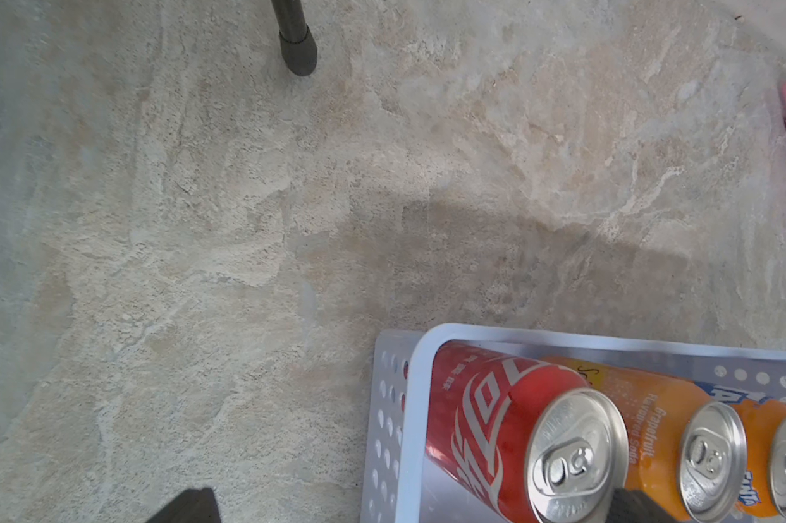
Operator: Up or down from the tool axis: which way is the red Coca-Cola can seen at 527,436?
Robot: down
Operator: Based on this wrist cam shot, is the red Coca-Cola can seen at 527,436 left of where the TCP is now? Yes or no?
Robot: no
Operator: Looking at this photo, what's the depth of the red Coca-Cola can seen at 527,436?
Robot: 153 millimetres
